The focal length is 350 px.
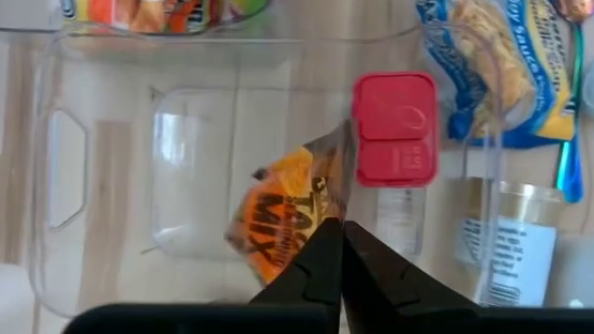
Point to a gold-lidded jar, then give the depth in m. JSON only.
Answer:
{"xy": [507, 238], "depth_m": 0.211}

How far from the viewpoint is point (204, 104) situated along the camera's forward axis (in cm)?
30.2

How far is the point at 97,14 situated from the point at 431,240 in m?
0.30

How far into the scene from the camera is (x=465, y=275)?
0.23 metres

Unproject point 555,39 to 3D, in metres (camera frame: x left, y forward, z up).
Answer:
(-0.183, 0.240, 0.091)

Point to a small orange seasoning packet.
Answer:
[282, 216]

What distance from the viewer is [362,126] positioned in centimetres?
19.8

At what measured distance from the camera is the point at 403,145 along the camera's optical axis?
195 millimetres

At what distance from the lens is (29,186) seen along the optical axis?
1.066 ft

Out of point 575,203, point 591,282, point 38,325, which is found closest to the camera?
point 591,282

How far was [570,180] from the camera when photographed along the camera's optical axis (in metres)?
0.26

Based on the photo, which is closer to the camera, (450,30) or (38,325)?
(450,30)

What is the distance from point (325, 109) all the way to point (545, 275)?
7.56 inches

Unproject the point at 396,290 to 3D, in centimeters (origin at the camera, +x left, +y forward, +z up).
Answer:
(-1.8, 6.2, -2.2)

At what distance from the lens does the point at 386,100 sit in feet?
0.65

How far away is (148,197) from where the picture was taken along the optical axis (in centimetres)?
30.8

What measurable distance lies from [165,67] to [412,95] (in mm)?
217

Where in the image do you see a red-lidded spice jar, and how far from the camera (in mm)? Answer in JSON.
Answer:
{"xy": [396, 125], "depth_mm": 196}

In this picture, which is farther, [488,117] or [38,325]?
[38,325]

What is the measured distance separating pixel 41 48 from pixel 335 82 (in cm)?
27.0
